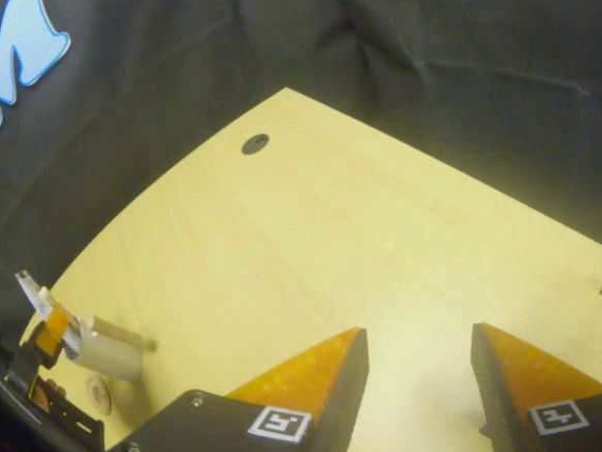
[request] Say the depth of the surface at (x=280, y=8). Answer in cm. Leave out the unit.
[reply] 60.3
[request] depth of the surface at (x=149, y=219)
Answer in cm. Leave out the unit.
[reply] 61.3
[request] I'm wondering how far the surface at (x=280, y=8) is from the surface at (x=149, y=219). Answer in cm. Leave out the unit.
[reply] 55.6
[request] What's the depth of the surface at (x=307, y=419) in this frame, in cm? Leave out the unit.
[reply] 7.9
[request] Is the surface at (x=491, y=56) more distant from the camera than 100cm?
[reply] no
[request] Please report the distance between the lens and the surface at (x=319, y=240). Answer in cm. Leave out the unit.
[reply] 40.9
